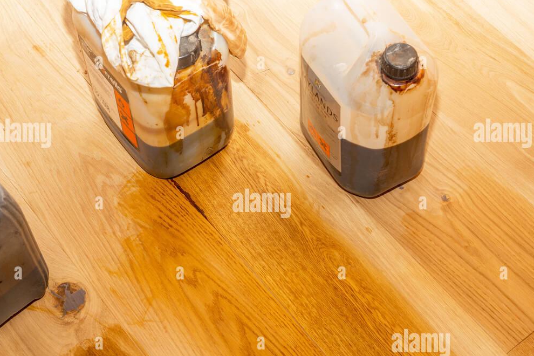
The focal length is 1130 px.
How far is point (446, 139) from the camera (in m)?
1.72
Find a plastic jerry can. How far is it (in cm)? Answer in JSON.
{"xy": [365, 89], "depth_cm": 150.1}
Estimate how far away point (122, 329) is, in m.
1.60
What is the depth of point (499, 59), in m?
1.79
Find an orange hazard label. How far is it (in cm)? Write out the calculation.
Pixel: (125, 118)
Edge pixels: (114, 89), (135, 147)
Apparent size = √((135 - 114)² + (147 - 89)²) = 62 px
Actual size ≈ 8.9 cm
Distance from the camera = focal length × actual size / apparent size = 1130 × 8.9 / 62 = 162.2 cm
